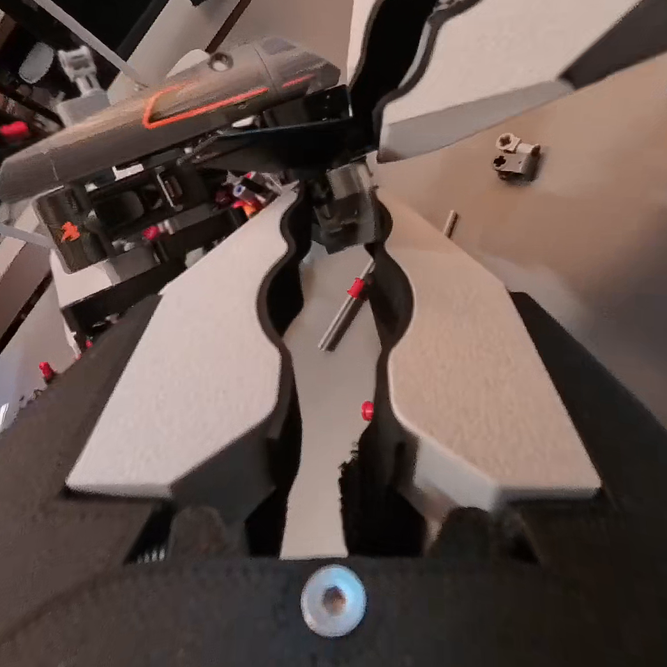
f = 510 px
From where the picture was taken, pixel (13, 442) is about 7.2 cm away.
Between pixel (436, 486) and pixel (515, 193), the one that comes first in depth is pixel (436, 486).
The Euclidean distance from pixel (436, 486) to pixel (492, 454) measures 0.8 cm.
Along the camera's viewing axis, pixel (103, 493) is 6.8 cm out.
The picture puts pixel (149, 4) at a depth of 95.7 cm.
